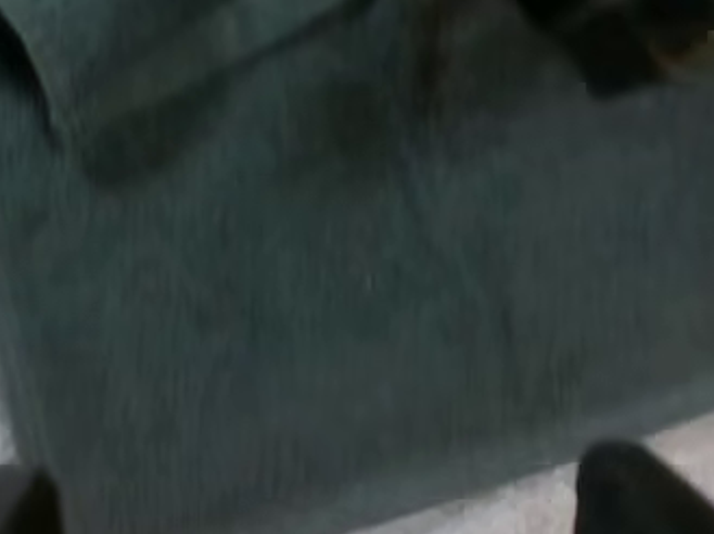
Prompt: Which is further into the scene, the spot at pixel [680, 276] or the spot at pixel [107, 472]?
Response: The spot at pixel [680, 276].

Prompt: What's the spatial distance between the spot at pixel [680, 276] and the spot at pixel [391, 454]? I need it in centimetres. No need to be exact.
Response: Approx. 11 centimetres.

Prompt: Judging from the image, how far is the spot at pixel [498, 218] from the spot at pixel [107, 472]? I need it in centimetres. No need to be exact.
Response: Approx. 15 centimetres.

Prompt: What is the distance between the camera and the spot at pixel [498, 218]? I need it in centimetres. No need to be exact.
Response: Approx. 42 centimetres.

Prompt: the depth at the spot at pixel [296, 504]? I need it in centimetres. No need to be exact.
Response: Approx. 39 centimetres.

